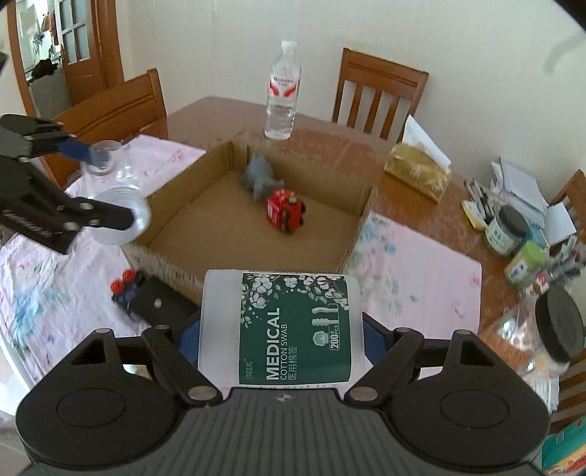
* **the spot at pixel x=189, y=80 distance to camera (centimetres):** 138.8
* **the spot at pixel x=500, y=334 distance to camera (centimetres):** 26.4
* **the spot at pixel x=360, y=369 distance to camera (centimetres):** 11.1
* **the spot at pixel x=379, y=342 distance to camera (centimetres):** 10.5
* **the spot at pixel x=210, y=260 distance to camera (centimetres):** 33.1
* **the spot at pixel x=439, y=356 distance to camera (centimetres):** 8.0
